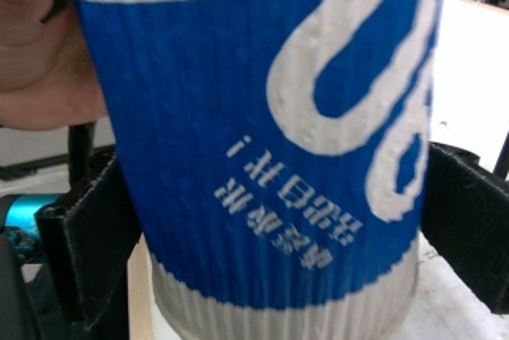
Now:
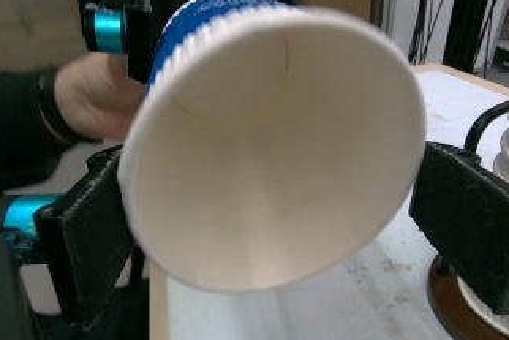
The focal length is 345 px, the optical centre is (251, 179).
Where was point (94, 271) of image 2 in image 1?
on the gripper
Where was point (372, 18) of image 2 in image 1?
out of view
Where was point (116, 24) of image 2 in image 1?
out of view
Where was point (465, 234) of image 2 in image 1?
on the gripper
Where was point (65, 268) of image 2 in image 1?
on the gripper
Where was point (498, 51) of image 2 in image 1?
out of view
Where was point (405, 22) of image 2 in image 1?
out of view
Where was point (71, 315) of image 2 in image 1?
on the gripper
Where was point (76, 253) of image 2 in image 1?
on the gripper
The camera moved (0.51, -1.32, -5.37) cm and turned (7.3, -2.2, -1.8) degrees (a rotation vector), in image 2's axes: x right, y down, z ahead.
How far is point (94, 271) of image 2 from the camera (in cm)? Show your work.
Match in image 1: it moves with the camera, so can't triangulate
Depth by eye ≈ 7.5 cm
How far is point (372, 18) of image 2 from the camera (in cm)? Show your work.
Match in image 1: out of view, so can't triangulate
Depth by eye ≈ 197.4 cm
